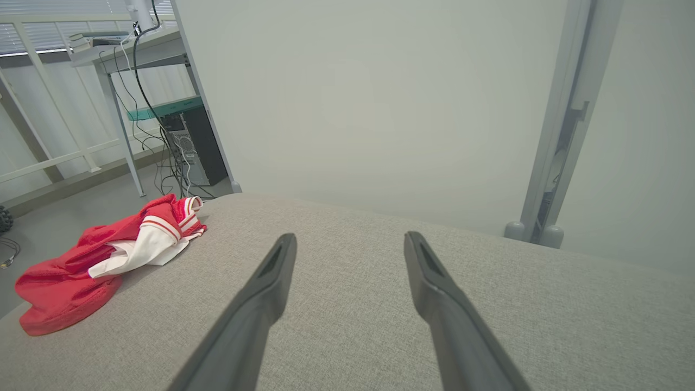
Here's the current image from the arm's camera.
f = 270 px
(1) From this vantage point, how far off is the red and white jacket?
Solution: ~0.320 m
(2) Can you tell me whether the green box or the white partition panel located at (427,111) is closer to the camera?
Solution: The white partition panel
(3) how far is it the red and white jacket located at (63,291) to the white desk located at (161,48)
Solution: ~0.999 m
